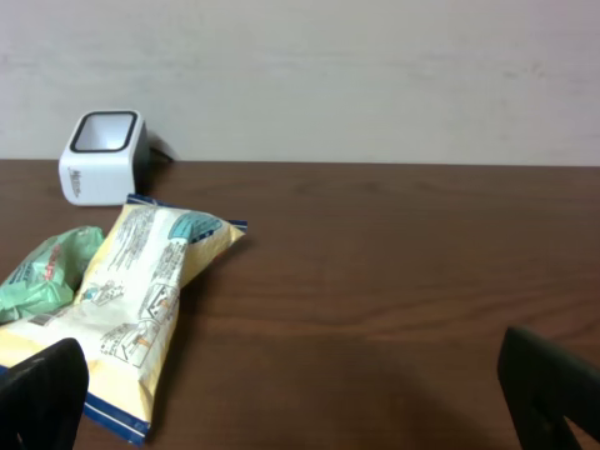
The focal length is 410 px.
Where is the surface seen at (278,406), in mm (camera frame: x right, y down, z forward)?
(-14, 119, 265)

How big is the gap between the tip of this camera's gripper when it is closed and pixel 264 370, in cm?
20.7

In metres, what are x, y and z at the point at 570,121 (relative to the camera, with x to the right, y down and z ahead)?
(0.372, -0.142, 0.568)

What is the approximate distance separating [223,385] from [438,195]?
362mm

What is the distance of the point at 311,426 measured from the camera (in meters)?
0.25

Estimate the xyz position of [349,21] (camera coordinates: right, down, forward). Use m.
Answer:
(0.062, -0.255, 0.508)

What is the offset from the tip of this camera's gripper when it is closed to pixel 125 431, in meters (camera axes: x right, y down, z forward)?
(-0.099, 0.088, 0.139)

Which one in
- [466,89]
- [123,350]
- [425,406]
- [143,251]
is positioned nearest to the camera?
[123,350]

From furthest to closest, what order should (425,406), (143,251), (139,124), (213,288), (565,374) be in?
(139,124) > (213,288) > (143,251) > (425,406) > (565,374)

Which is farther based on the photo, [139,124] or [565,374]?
[139,124]

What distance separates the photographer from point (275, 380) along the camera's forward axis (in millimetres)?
282

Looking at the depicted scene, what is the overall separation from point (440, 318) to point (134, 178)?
367 millimetres

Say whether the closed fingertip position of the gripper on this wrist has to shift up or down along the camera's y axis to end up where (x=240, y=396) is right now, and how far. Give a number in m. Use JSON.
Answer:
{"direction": "down", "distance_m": 0.081}

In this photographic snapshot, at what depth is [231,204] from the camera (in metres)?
0.50

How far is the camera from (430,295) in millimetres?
359

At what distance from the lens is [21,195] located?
0.51 m

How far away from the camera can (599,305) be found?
0.35 metres

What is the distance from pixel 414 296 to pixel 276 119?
0.33 meters

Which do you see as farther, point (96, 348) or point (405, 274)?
point (405, 274)

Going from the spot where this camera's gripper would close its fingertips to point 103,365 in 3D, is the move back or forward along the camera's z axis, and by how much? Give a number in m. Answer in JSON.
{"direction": "forward", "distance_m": 0.146}

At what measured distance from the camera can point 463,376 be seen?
287 mm

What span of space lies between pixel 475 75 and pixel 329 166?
0.23m

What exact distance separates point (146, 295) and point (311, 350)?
127 millimetres

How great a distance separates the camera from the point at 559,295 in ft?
1.18

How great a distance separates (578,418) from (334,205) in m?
0.43

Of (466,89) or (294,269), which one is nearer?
(294,269)

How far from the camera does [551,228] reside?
0.45 metres
